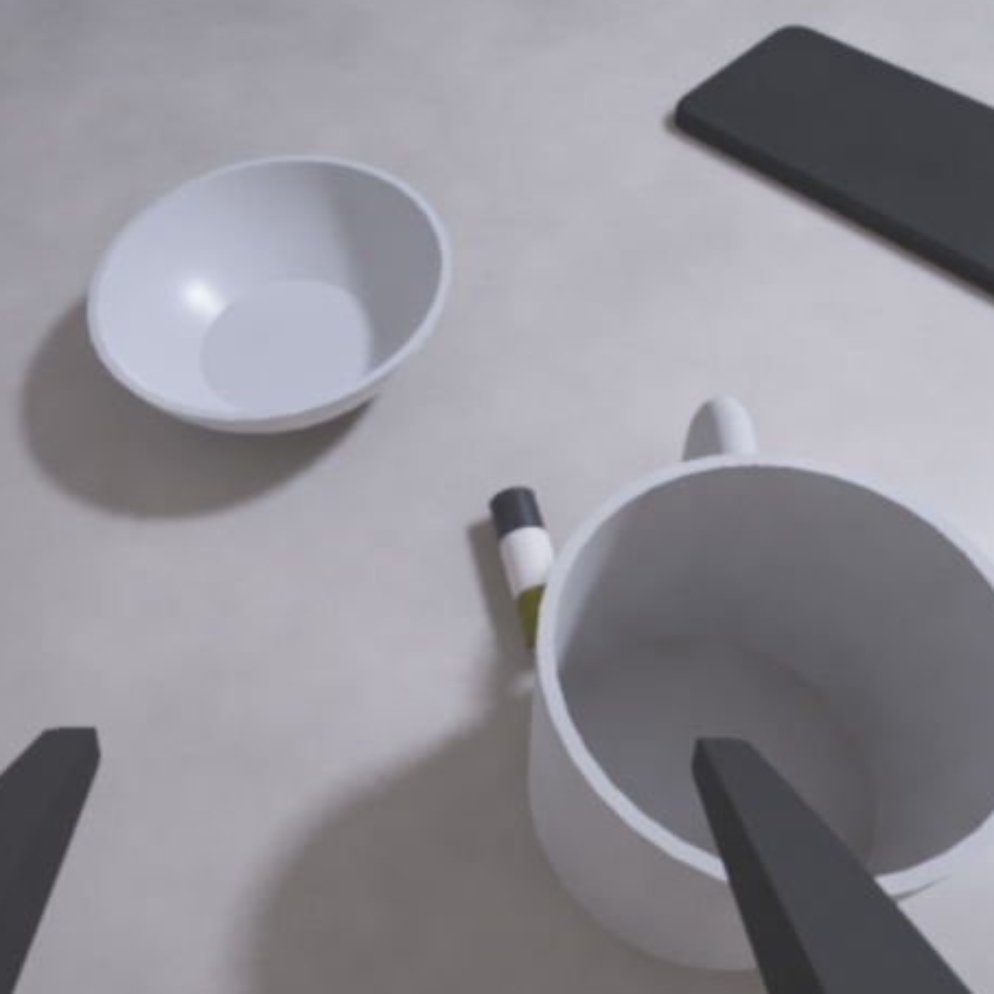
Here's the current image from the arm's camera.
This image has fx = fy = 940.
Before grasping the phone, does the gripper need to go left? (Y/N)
N
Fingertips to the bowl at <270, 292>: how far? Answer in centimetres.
I estimate 27.2cm.
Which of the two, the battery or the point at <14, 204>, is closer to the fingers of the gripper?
closer: the battery
